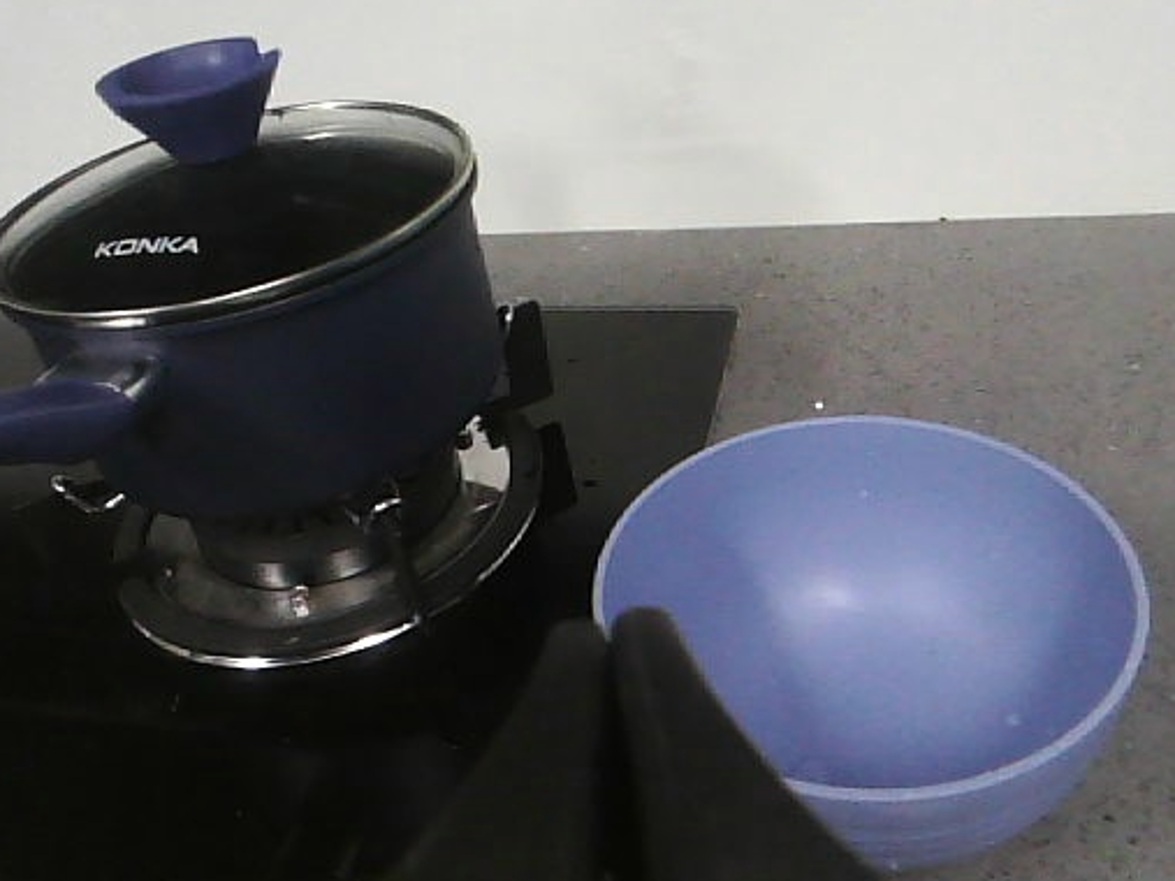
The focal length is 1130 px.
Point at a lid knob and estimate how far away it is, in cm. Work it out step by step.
Pixel: (195, 96)
Edge pixels: (123, 118), (270, 88)
Size in pixels = sqrt((270 - 123)^2 + (118 - 88)^2) = 150 px
True size: about 4.9 cm
Distance = focal length * true size / size in pixels = 1130 * 4.9 / 150 = 36.9 cm
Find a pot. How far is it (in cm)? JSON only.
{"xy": [251, 293], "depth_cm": 34.3}
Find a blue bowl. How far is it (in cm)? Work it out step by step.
Pixel: (911, 610)
Edge pixels: (720, 445), (1083, 773)
Size in pixels = sqrt((1083 - 720)^2 + (773 - 445)^2) = 489 px
True size: about 14.6 cm
Distance = focal length * true size / size in pixels = 1130 * 14.6 / 489 = 33.7 cm
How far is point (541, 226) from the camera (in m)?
0.71
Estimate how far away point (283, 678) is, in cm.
41.2
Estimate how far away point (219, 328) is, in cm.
34.6
